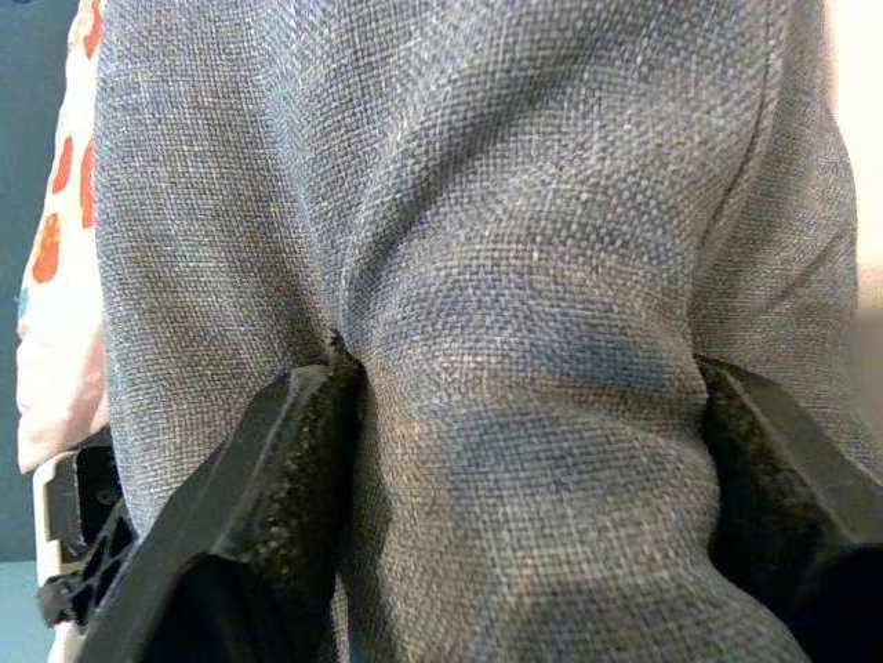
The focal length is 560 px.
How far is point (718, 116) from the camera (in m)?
0.07
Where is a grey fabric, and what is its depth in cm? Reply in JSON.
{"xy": [534, 203], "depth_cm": 6.8}
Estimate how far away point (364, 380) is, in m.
0.09
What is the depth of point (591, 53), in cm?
6.7
